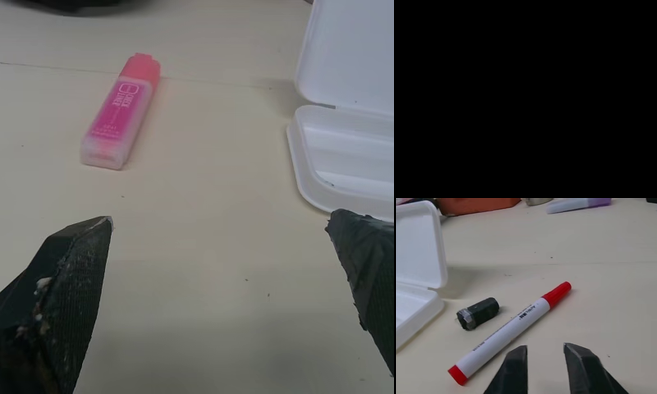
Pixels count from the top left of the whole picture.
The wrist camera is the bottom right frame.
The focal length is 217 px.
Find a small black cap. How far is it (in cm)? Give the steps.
Pixel: (477, 313)
Endpoints: (459, 323), (498, 304)
Size in pixels = sqrt((498 - 459)**2 + (323 - 304)**2) = 43 px
Actual size ~ 4.1 cm
Distance from the camera = focal length * actual size / size in pixels = 217 * 4.1 / 43 = 20.7 cm
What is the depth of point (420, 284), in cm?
27.0
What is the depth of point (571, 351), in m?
0.09
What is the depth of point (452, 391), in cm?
16.2
